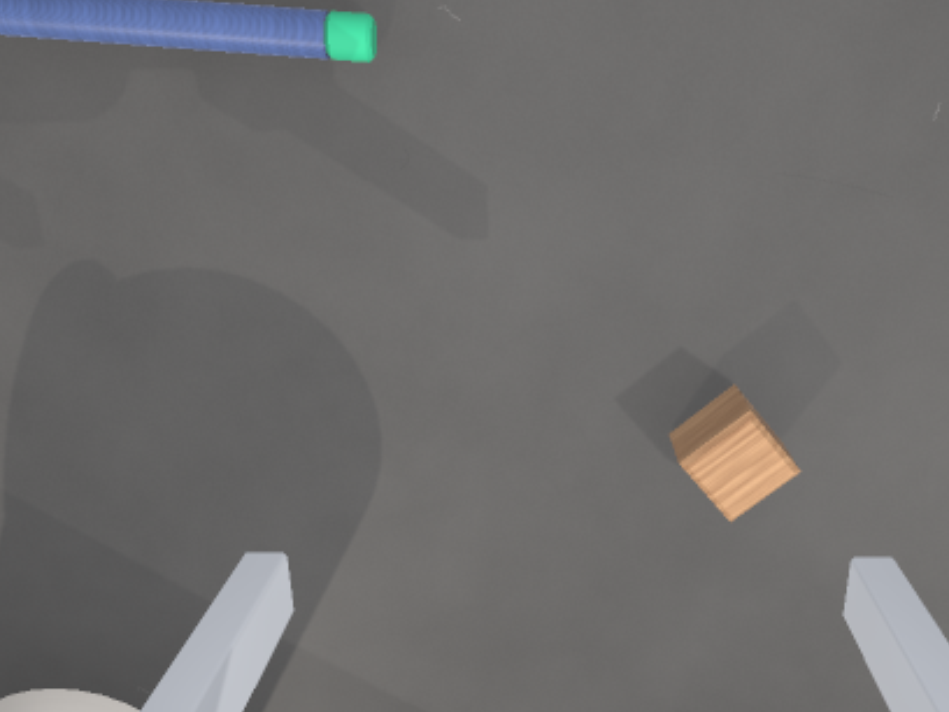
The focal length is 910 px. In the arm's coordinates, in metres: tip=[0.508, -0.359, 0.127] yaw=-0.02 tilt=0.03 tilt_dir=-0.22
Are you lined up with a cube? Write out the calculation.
Cube: at (733, 454)
Spot straight below the gripper: (557, 398)
Gap right in the image ≈ 0.042 m
Gap up in the image ≈ -0.006 m
Image right, in the arm's axes = (cos(yaw), sin(yaw)) = (cos(-0.02), sin(-0.02)) = (1.000, -0.020)
Image up, in the arm's axes = (-sin(yaw), cos(yaw)) = (0.020, 1.000)
Move = gap right · image right + gap up · image up = 0.042 · (1.000, -0.020) + (-0.006) · (0.020, 1.000) = (0.042, -0.007) m
Target = tip + move = (0.508, -0.359) + (0.042, -0.007) = (0.550, -0.366) m
Length of the move = √(0.042² + (-0.007)²) = 0.043 m
Lined up (within 0.02 m)? 0.043 ≥ 0.02, so no
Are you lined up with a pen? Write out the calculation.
Pen: at (173, 22)
Spot straight below the gripper: (557, 398)
Gap right in the image ≈ -0.081 m
Gap up in the image ≈ 0.088 m
Image right, in the arm's axes = (cos(yaw), sin(yaw)) = (cos(-0.02), sin(-0.02)) = (1.000, -0.020)
Image up, in the arm's axes = (-sin(yaw), cos(yaw)) = (0.020, 1.000)
Move = gap right · image right + gap up · image up = -0.081 · (1.000, -0.020) + 0.088 · (0.020, 1.000) = (-0.079, 0.090) m
Target = tip + move = (0.508, -0.359) + (-0.079, 0.090) = (0.429, -0.269) m
Length of the move = √((-0.079)² + 0.090²) = 0.120 m
Lined up (within 0.02 m)? 0.120 ≥ 0.02, so no
